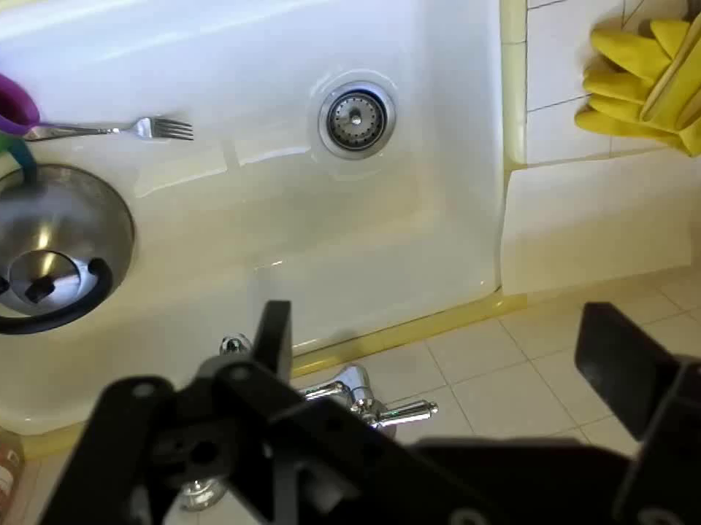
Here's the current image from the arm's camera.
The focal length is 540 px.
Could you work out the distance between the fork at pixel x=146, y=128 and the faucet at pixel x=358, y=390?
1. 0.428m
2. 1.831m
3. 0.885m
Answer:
1
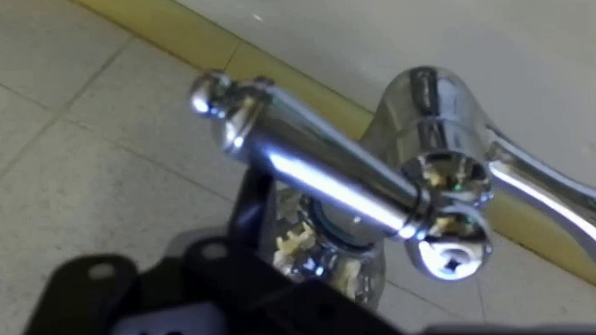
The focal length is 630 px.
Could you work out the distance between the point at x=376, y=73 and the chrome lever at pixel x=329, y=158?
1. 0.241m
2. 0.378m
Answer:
1
